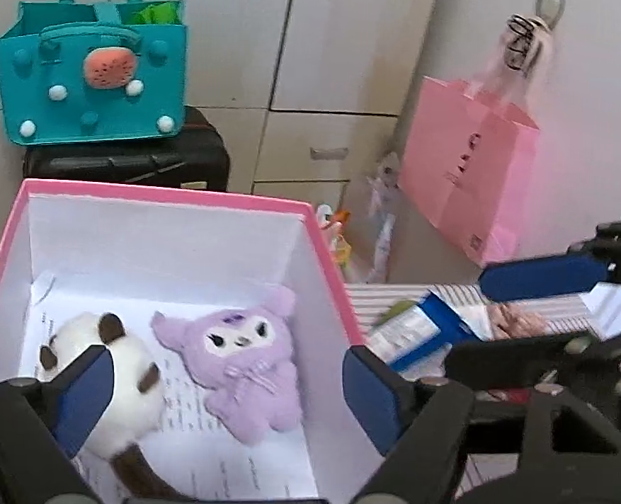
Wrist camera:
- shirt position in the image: Not found.
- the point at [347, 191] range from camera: 1340 mm.
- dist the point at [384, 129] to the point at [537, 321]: 897 mm.
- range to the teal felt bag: 701 mm.
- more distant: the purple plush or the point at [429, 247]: The point at [429, 247].
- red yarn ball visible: No.
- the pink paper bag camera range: 946 mm.
